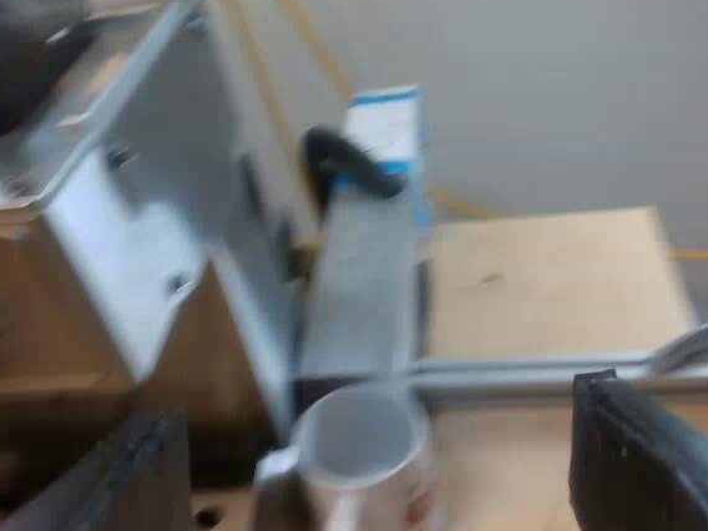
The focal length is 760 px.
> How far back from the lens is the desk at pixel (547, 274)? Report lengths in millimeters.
718 mm
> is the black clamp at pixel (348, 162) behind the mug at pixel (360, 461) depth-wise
yes
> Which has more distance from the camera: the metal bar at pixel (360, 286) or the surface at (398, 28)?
the surface at (398, 28)
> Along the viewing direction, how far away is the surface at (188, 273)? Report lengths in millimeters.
385 mm
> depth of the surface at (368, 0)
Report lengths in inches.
46.1 in
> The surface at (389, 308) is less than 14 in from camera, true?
no
